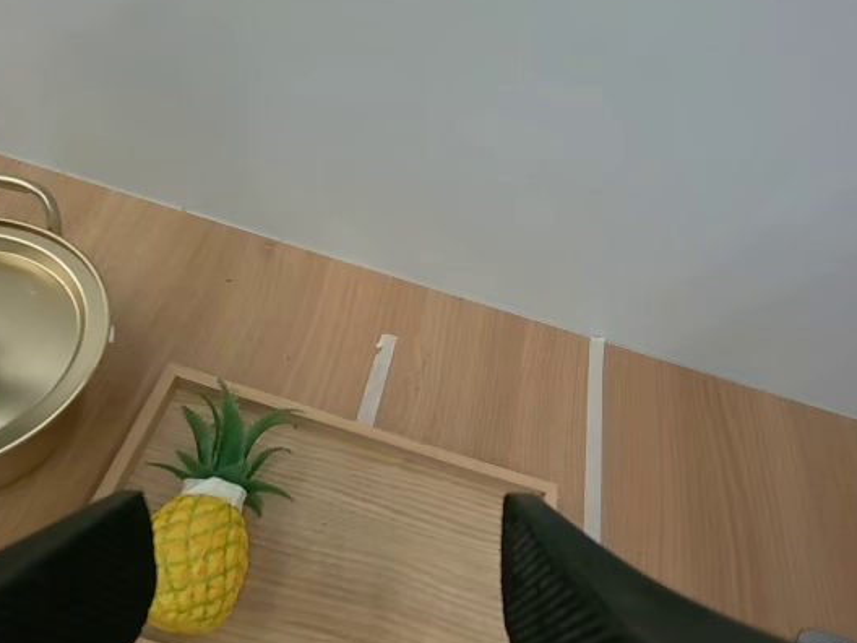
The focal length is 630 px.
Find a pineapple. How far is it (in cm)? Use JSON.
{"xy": [202, 543], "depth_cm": 29.8}
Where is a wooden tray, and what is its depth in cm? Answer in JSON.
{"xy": [367, 617], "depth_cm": 34.8}
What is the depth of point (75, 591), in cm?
8.9
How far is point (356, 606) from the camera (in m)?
0.350
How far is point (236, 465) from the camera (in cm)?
33.4
